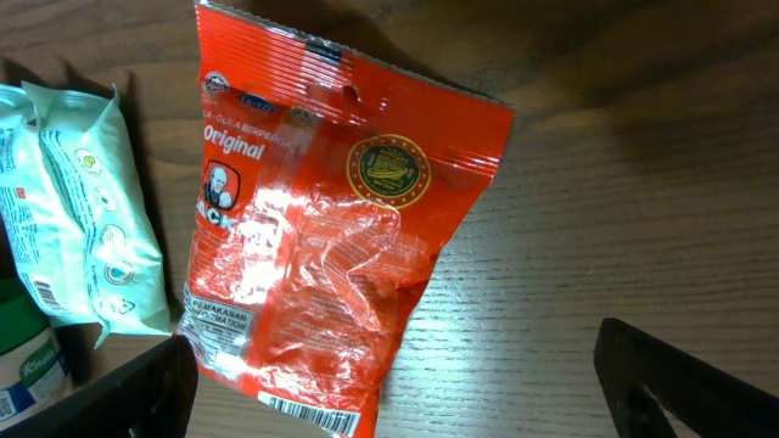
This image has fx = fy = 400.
Q1. When a scanner sweeps this picture from top to bottom, does it reach the packet seen at (88, 257) earlier than the green-lidded jar?
A1. Yes

Q2. If the gripper sweeps from the far right of the camera view to the far left, does it pass the green-lidded jar after or before passing its current position?
A2. After

Q3. Pulling the green-lidded jar toward the side edge of the photo it's farthest from: left or right?
A3. Right

Q4. Would shoving the packet seen at (88, 257) rightward bring it closer to the middle of the picture?
A4. Yes

Q5. Swiping the packet seen at (88, 257) toward the gripper: right or left, from the camera's view?
A5. Right

Q6. To drag a selection box from the center of the green-lidded jar to the center of the packet seen at (88, 257) in top-origin pixel coordinates, would the y displacement be negative or positive?
A6. Negative

